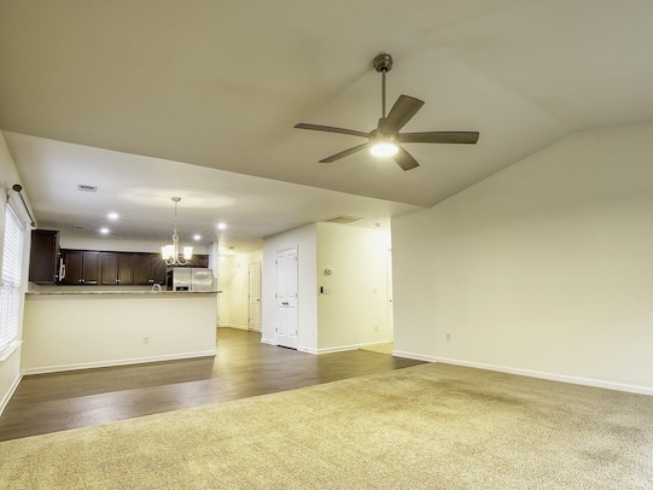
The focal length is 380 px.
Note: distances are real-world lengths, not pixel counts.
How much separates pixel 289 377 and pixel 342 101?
342 centimetres

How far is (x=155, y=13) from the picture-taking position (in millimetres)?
2374

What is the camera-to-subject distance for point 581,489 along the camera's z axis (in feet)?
6.79

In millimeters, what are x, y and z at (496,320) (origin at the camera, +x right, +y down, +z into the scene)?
(2311, 1024, 5149)

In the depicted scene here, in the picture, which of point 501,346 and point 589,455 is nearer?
point 589,455

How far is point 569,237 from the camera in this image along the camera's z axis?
14.8ft

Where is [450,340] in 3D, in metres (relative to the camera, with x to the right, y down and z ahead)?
(1.86, 1.44, 5.69)

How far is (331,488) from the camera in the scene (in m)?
2.13

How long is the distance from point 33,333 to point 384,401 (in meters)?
5.01

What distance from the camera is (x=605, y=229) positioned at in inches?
166

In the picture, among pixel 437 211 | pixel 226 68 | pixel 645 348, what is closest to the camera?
pixel 226 68

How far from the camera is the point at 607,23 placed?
2.61 m

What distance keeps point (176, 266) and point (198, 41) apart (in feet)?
25.2

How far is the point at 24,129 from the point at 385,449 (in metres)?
3.78

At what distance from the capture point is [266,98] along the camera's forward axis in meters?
3.23

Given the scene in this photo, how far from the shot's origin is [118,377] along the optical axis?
511 cm

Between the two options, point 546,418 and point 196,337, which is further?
point 196,337

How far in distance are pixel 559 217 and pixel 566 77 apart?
6.27 ft

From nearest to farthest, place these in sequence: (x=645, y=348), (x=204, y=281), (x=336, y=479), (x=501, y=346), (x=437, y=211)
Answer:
(x=336, y=479) → (x=645, y=348) → (x=501, y=346) → (x=437, y=211) → (x=204, y=281)

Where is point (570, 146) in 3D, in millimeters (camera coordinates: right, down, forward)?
(2910, -1172, 4530)

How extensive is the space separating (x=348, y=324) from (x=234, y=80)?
529 cm

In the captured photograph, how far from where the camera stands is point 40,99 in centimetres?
292

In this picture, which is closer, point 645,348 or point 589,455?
point 589,455
